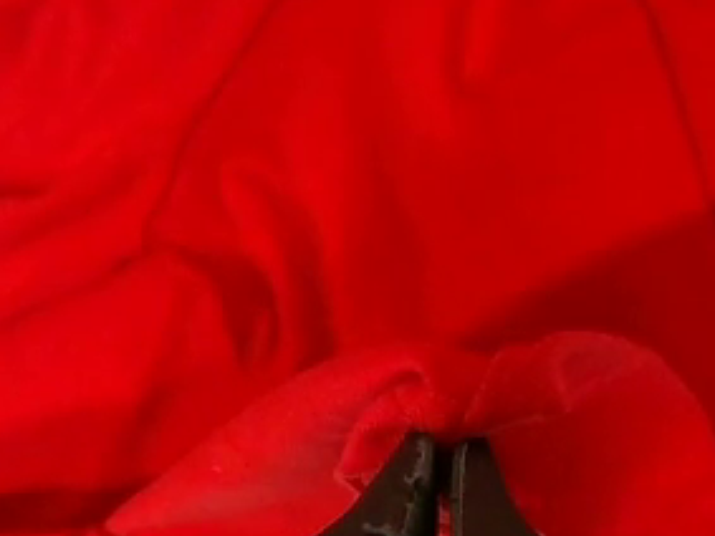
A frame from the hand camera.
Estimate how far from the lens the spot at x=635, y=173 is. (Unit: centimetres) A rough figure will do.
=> It's 25 centimetres away.
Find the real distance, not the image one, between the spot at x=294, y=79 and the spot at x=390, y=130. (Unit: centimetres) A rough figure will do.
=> Roughly 4 centimetres in a straight line.
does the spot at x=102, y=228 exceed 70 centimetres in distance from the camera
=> no
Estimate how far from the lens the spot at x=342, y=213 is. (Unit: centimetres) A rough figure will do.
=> Roughly 30 centimetres.
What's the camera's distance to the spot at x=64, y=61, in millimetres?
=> The spot at x=64, y=61 sits about 354 millimetres away.
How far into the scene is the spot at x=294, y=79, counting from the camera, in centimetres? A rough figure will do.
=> Looks like 30 centimetres.
